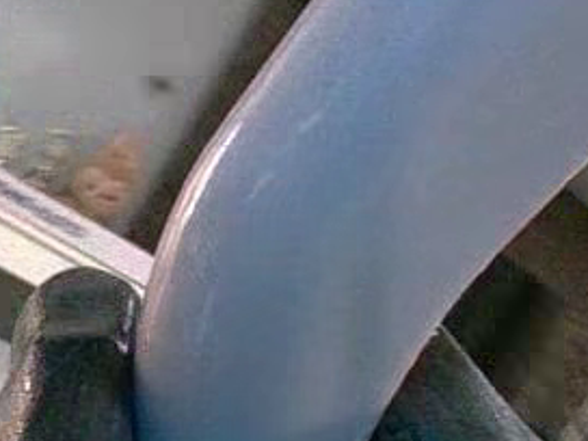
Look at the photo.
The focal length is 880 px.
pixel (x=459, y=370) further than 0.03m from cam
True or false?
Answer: true
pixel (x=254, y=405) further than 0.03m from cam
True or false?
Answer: true
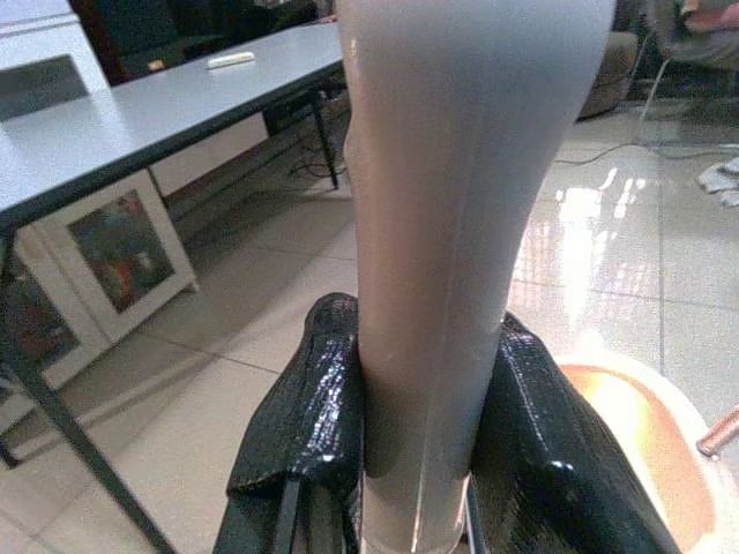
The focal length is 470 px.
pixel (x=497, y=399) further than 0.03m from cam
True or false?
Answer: true
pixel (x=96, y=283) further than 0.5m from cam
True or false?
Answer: true
